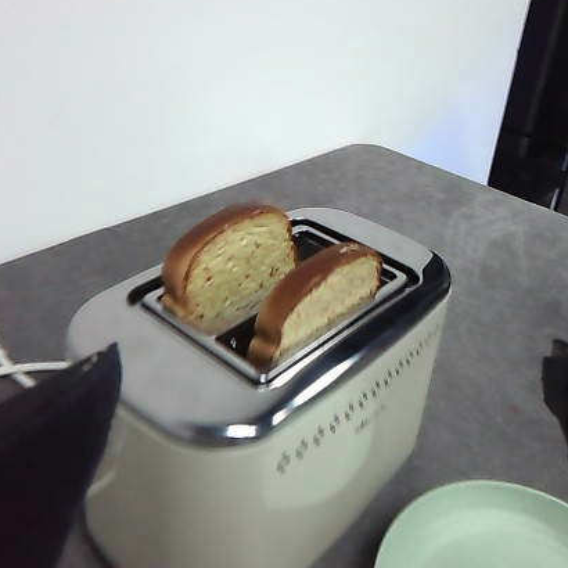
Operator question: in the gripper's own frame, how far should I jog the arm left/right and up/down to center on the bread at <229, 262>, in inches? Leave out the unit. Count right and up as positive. (-2.7, -3.4)
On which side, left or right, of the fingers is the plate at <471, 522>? right
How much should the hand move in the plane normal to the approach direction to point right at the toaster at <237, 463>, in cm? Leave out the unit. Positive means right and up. (-4.9, -14.5)
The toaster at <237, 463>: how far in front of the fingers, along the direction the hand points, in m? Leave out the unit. 0.140
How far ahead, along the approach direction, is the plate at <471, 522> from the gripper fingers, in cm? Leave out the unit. 25.0
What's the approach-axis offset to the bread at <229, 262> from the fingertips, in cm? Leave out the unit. 25.7
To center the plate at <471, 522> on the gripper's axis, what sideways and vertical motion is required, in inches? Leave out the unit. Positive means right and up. (4.0, -11.5)
